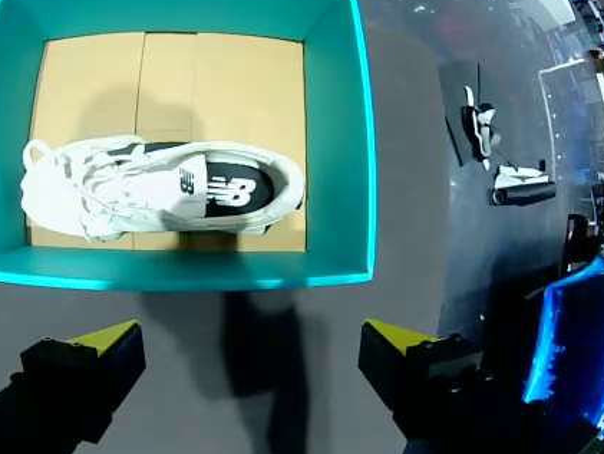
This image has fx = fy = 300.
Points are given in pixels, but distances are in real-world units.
(1) Measure the spot at pixel (386, 451) to the spot at pixel (2, 262), straight line.
Solution: Approx. 71.7 cm
(2) Can you tell how far the spot at pixel (423, 5) is from the camera?
Solution: Approx. 151.9 cm
(3) The spot at pixel (373, 391) — depth?
Solution: Approx. 46.0 cm
